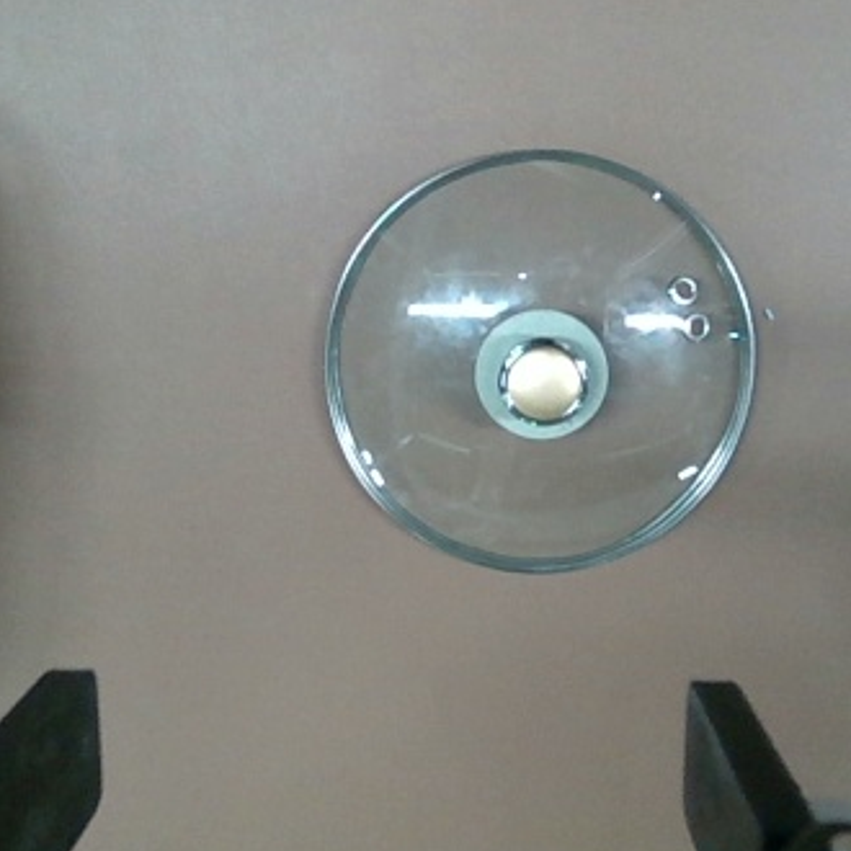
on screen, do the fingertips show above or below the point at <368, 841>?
Above.

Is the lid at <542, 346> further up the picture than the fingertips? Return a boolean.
True.

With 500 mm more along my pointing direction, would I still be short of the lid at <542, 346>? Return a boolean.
False

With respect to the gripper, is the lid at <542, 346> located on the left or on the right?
Right.

